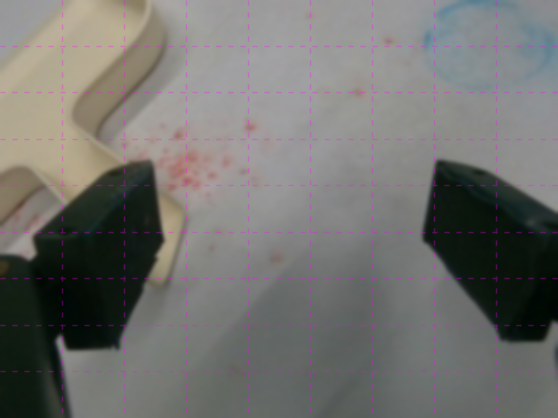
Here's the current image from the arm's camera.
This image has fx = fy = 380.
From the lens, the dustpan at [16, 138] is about 19.0 cm away.
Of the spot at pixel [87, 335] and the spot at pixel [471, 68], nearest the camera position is the spot at pixel [87, 335].
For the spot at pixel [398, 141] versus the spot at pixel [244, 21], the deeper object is the spot at pixel [244, 21].
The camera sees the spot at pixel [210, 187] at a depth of 15.0 cm.
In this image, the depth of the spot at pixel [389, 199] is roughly 13.2 cm.
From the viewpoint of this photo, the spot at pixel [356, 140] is 14.5 cm away.
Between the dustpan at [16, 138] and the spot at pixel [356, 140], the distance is 17.0 cm.
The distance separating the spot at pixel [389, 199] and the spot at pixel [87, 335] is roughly 9.9 cm.
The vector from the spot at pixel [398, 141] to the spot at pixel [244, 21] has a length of 10.3 cm.
